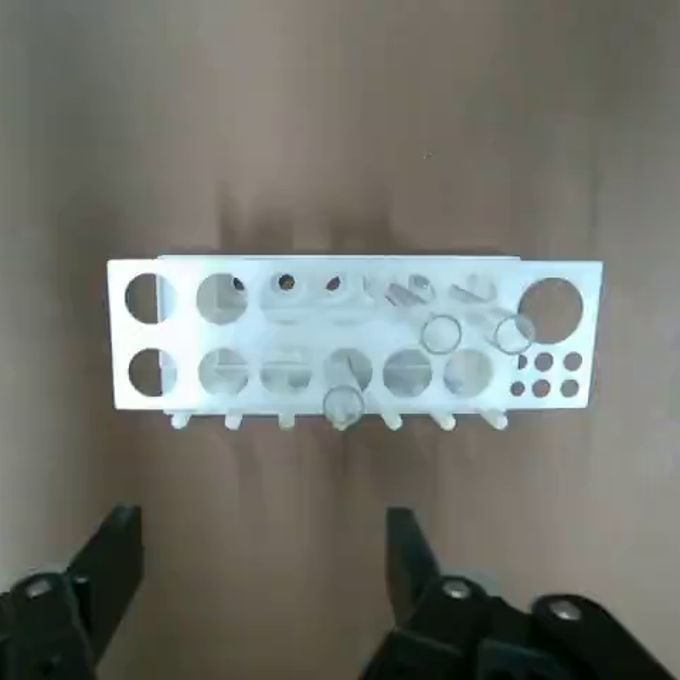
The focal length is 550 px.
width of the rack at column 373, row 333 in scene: 8cm.
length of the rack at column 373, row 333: 22cm.
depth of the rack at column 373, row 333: 25cm.
